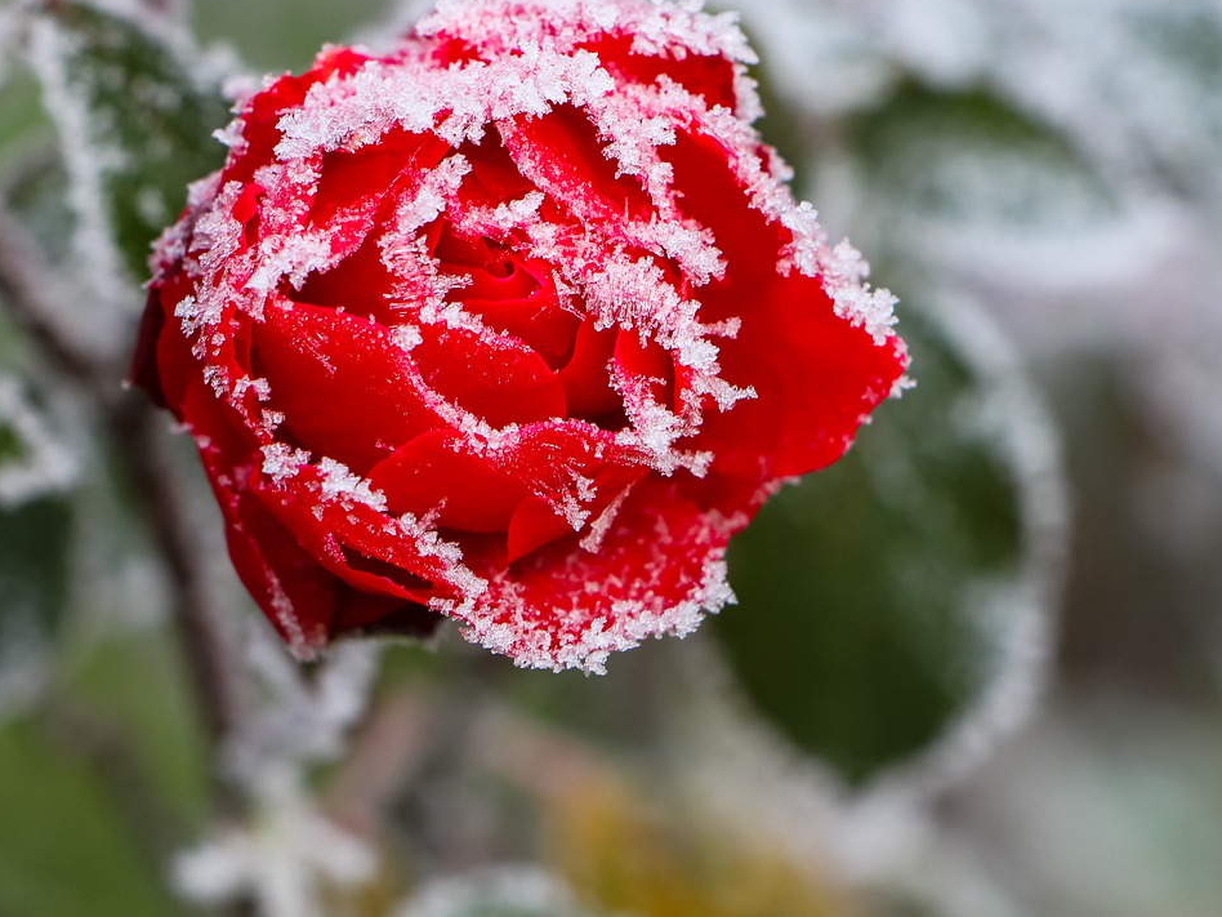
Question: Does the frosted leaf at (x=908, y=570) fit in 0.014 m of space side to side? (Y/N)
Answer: N

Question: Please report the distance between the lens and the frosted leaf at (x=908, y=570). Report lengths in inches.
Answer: 7.6

